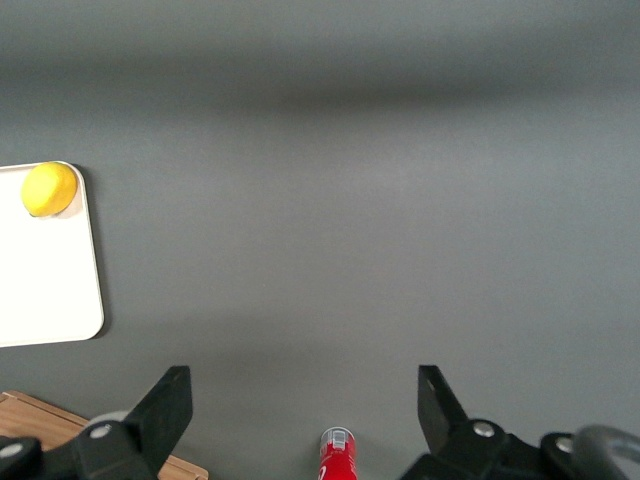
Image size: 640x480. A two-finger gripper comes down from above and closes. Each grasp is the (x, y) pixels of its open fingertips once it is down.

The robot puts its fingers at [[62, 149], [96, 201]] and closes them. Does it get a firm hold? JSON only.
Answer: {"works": false, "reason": "slips"}

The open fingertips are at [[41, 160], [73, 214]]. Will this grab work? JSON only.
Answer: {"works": true}

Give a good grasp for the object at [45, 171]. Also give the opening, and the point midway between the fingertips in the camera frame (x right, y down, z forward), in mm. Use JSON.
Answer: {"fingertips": [[50, 158], [52, 221]], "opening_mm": 90, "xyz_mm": [-396, -73, 554]}

